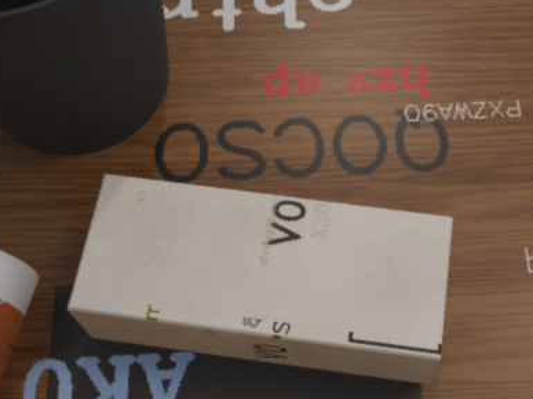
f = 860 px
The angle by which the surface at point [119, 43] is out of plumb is 4 deg.
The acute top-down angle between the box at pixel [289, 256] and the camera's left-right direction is 10 deg.
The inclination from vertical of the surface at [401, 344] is 89 deg.
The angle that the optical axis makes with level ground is 64 deg.
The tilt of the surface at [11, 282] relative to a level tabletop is 63 deg.
